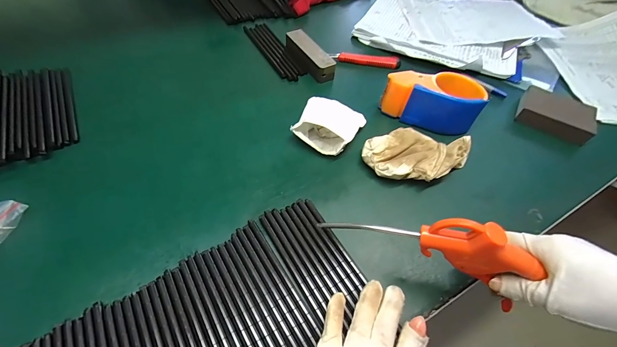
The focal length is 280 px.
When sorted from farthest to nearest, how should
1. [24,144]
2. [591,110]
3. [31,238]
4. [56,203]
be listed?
1. [591,110]
2. [24,144]
3. [56,203]
4. [31,238]

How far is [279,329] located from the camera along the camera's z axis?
25.5 cm

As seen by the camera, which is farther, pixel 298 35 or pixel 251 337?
pixel 298 35

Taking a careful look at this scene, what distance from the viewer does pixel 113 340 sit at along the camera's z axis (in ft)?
0.806

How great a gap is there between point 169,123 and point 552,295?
0.473 metres

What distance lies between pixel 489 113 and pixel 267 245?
1.409ft

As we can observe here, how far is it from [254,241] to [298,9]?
52.1cm

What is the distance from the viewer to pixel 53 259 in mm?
286

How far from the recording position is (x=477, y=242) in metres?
0.224

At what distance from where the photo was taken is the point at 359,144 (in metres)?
0.395

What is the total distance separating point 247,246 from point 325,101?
23.5cm

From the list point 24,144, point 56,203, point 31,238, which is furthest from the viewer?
point 24,144

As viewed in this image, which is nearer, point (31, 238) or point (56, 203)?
point (31, 238)

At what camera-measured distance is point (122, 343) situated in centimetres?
24.4

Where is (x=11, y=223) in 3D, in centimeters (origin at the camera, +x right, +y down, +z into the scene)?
(-31.3, 5.2, 29.7)

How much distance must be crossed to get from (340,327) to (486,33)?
62.0cm

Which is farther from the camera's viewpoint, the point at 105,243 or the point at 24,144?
the point at 24,144

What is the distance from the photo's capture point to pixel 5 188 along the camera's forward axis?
33.6 cm

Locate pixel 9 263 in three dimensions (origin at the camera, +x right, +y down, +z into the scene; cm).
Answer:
(-29.6, 8.9, 27.9)

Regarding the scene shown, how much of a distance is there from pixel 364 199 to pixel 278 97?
227 millimetres

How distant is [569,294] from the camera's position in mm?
206

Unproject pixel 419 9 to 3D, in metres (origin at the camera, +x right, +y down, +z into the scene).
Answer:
(0.250, -0.370, 0.635)

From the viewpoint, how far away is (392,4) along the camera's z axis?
25.22 inches
